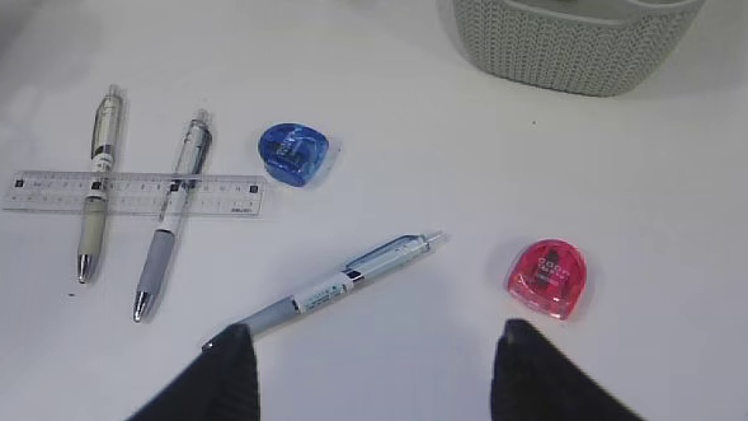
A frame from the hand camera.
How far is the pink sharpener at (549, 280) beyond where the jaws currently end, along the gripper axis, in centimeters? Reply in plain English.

The approach-axis offset between the TCP and the pink sharpener at (549, 280) is 18.9 cm.

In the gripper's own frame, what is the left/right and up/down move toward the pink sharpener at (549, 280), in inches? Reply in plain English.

To line the gripper up with the pink sharpener at (549, 280) in its own frame, it should move 3.9 in to the right and 4.0 in down.

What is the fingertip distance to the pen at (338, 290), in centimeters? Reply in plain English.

The separation between the fingertips and the pen at (338, 290) measures 23.0 cm.

